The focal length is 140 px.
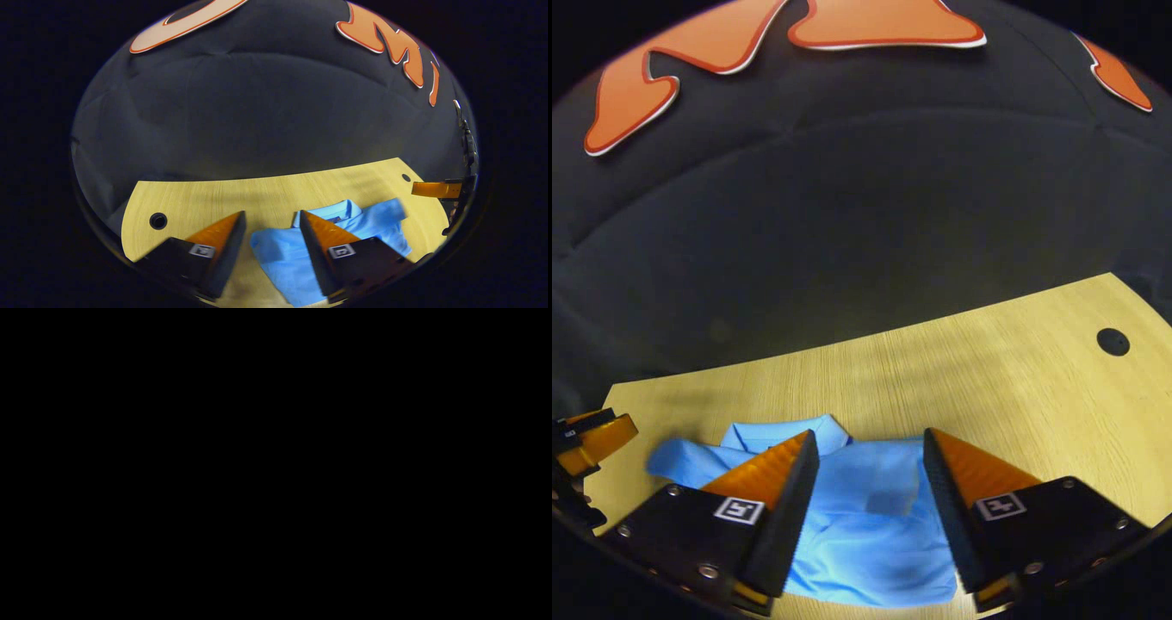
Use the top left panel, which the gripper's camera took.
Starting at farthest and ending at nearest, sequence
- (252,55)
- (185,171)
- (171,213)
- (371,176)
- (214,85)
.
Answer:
(371,176) → (185,171) → (171,213) → (214,85) → (252,55)

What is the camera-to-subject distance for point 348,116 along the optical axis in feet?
0.813

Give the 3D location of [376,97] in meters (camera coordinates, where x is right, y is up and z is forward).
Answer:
(0.229, 0.152, 0.213)

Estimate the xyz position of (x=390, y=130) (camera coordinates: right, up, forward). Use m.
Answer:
(0.354, 0.096, 0.298)

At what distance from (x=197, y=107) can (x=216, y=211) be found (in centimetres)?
24.1

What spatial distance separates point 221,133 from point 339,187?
328 mm

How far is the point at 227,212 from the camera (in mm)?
264

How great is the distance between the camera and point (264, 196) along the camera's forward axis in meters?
0.311

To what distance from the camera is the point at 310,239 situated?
0.092 metres

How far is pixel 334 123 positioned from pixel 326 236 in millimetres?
245

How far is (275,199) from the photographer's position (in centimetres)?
30.7

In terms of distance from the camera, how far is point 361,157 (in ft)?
1.245

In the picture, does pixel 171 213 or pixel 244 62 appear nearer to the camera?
pixel 244 62

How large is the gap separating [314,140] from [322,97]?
10.8 cm

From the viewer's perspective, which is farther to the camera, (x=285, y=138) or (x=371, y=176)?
(x=371, y=176)

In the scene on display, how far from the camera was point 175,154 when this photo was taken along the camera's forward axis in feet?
0.818

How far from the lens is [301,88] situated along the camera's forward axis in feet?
0.636

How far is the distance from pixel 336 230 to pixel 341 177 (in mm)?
309

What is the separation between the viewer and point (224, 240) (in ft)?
0.277

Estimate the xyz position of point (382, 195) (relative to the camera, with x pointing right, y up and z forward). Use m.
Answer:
(0.326, -0.130, 0.299)

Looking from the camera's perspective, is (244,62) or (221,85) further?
(221,85)

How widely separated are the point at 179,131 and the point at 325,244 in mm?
285

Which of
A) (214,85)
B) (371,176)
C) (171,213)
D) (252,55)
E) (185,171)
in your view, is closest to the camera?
(252,55)
